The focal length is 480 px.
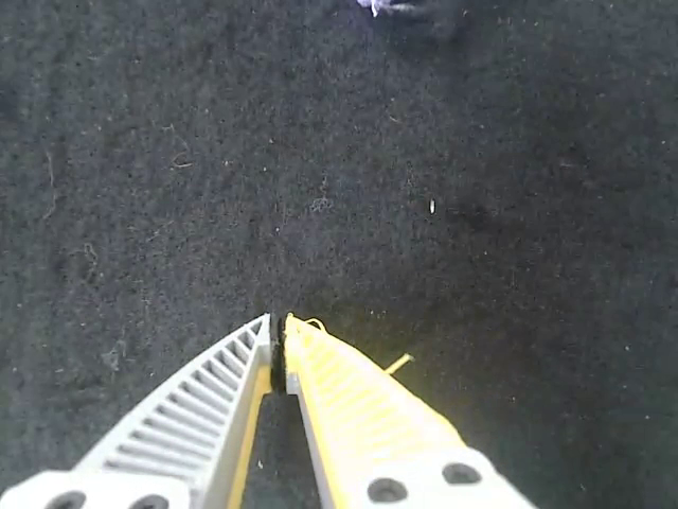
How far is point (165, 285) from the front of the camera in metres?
0.134

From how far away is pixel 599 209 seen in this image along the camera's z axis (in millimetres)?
136

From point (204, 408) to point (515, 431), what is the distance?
0.087 m

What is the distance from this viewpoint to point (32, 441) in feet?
0.431

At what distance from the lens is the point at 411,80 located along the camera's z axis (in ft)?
0.454

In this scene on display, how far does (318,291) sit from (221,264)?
0.092 feet

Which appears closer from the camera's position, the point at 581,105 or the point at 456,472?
the point at 456,472

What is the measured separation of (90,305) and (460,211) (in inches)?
4.19

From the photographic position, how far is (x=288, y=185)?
0.445 ft

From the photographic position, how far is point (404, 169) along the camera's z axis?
0.138 meters

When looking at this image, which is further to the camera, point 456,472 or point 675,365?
point 675,365

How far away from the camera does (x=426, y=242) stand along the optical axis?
13.6 cm

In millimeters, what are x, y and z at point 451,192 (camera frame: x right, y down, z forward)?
(35, -16, 137)

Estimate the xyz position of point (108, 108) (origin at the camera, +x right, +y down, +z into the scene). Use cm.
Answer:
(-6.3, -4.0, 13.8)

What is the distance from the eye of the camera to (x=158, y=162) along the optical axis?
5.38 inches

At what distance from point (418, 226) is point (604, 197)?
0.175ft

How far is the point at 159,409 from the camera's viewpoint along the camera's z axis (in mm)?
92

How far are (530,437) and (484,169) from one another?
76 mm

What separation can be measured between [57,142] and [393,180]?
96 millimetres

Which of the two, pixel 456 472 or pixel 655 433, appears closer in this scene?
pixel 456 472

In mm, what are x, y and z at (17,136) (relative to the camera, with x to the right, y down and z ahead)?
(-89, -32, 138)
